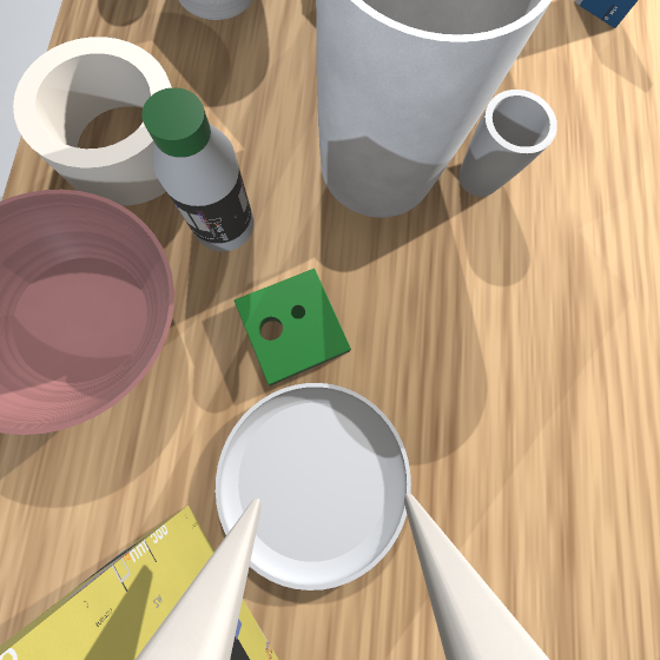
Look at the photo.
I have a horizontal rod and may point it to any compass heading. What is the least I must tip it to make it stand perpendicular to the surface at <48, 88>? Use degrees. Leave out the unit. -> 0
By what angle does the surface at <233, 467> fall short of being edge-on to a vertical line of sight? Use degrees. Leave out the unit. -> 69
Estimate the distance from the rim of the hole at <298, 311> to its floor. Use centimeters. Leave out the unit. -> 1.1
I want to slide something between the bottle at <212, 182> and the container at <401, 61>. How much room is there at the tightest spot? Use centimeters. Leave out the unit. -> 5.9
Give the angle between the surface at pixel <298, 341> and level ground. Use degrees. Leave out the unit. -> 0
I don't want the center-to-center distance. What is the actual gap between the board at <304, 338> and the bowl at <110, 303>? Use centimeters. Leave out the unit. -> 4.2
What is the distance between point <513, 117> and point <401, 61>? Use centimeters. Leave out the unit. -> 15.7
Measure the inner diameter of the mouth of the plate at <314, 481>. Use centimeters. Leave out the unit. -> 12.5
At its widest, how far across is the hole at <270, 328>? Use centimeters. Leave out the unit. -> 1.7
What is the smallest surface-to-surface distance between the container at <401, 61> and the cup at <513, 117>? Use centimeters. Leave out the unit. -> 0.9
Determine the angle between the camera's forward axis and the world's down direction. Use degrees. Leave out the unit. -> 12
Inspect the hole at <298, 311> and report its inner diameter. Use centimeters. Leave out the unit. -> 1.0
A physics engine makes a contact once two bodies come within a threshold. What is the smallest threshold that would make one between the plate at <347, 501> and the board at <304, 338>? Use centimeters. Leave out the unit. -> 0.6
